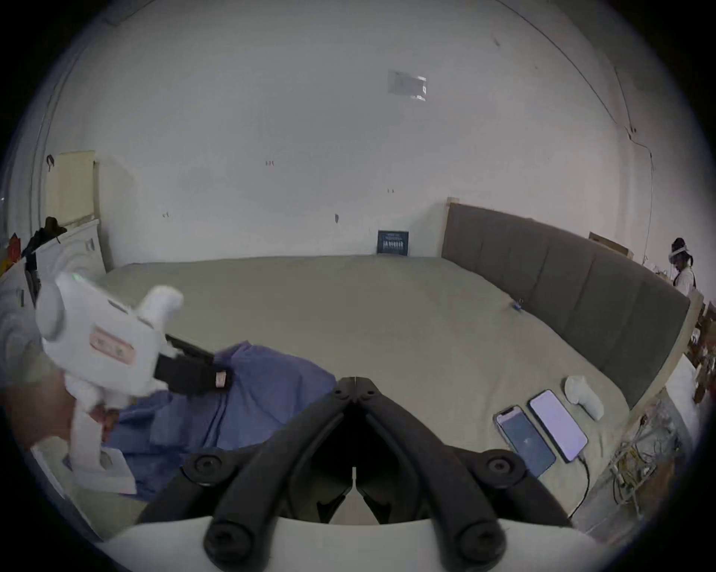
Input: What's the distance from my viewpoint to the surface at (276, 217)?
Output: 970mm.
Input: Please determine how far apart the surface at (289, 126) and the surface at (437, 368) are.
Output: 1127mm.
Input: Checking: how far is the surface at (515, 285) from my camera right now?
Output: 598mm.
Input: Note to self: check how much farther the surface at (289, 126) is from the camera than the surface at (370, 327).
Output: 292mm.
Input: What's the depth to the surface at (543, 288)?
Output: 484mm.
Input: Please tell me the depth of the surface at (437, 368) as seen from the camera.
Output: 379mm.
Input: Estimate the distance from the camera to the surface at (330, 343).
Output: 435mm.
